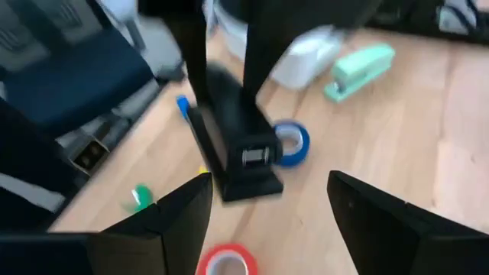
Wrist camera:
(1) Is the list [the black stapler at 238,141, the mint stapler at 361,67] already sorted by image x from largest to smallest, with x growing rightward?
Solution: no
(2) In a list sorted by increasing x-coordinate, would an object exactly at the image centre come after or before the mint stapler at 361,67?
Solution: before
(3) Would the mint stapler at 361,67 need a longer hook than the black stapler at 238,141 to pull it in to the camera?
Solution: yes
